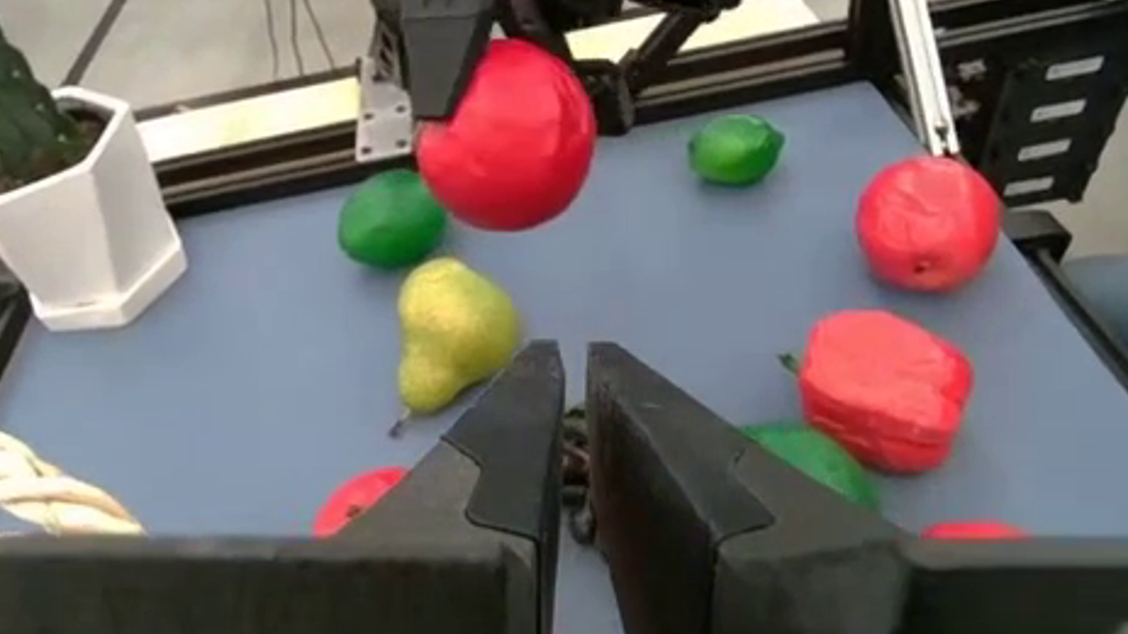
The span of the red round fruit from edge to edge is 6 cm.
